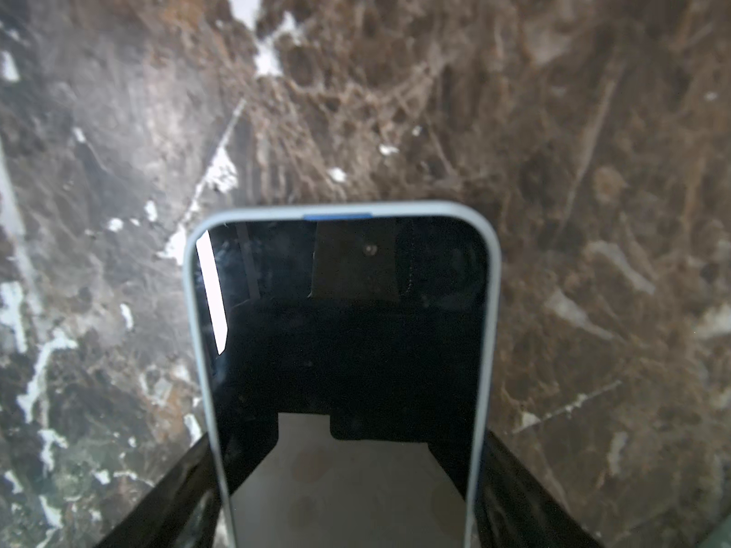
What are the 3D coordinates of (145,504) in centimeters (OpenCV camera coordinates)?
(-4.7, 4.6, 6.3)

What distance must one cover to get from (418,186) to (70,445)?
130 millimetres

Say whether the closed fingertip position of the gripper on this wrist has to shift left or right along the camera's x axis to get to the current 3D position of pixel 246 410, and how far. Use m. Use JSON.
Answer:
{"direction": "left", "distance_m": 0.029}

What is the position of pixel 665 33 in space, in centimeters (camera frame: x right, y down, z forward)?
(6.8, -5.1, 7.3)

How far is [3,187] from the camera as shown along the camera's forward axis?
7.2 centimetres

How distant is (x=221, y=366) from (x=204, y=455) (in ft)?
0.070

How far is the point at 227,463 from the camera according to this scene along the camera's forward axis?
9.2 cm

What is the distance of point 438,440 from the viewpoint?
0.309ft

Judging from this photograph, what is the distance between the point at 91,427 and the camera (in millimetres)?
91

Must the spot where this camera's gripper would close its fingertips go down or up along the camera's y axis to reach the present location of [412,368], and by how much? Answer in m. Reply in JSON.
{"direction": "up", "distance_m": 0.024}

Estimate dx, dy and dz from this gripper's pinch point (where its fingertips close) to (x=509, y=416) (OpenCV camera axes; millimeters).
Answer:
(51, -9, 3)

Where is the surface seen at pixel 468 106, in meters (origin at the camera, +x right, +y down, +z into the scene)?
(0.024, -0.037, 0.075)

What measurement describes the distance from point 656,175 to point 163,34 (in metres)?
0.123

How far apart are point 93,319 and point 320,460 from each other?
7.7 centimetres

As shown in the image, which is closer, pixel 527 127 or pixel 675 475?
pixel 527 127

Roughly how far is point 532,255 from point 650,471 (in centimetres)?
8.3

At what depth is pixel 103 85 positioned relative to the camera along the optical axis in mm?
68

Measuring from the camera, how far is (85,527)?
0.330 feet

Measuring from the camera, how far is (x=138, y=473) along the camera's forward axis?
9.6 cm

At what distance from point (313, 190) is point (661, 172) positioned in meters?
0.088

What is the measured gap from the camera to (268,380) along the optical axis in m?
0.088

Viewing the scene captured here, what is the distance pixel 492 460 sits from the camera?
8.0 centimetres

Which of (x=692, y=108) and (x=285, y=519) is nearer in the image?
(x=692, y=108)

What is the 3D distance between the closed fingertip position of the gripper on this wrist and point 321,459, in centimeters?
0.8
